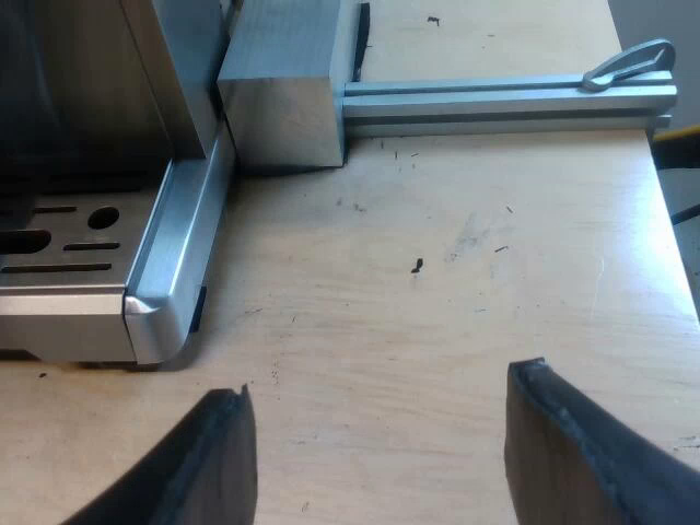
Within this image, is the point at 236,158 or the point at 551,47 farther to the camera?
the point at 551,47

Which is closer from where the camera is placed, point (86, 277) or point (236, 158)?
point (86, 277)

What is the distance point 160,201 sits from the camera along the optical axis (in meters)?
0.41

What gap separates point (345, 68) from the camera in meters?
0.52

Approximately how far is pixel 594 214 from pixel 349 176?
0.567ft

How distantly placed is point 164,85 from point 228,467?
344 mm

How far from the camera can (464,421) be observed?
359 mm

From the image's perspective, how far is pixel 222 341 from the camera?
1.338 feet

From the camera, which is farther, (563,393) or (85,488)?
(85,488)

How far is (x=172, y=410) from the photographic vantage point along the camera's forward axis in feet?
1.25

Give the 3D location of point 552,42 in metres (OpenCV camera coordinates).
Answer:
(0.165, -0.199, 0.576)

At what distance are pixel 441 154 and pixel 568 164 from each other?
9.0 cm

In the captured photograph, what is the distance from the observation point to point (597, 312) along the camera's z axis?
396mm

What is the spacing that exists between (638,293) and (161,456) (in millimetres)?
365

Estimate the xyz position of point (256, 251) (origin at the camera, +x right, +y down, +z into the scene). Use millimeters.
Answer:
(-70, -16, 454)

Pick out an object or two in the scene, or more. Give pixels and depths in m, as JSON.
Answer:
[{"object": "metal rail", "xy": [503, 105], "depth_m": 0.487}, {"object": "drip tray", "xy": [142, 301], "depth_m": 0.363}]

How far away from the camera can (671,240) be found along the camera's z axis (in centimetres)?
42.5

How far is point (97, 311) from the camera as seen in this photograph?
0.36 m
